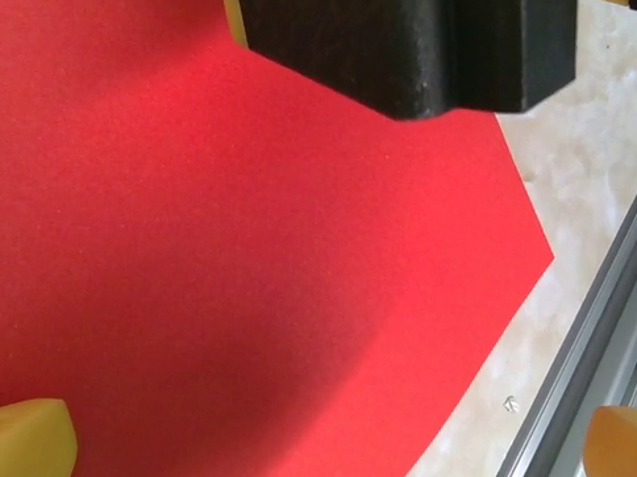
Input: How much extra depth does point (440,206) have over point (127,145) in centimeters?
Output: 5.5 cm
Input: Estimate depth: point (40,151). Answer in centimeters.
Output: 9.8 cm
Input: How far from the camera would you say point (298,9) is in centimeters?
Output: 6.0 cm
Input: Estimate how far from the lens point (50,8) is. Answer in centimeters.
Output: 10.0 cm
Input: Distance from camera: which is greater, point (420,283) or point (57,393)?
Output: Point (420,283)
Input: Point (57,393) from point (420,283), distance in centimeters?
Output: 10.0 cm
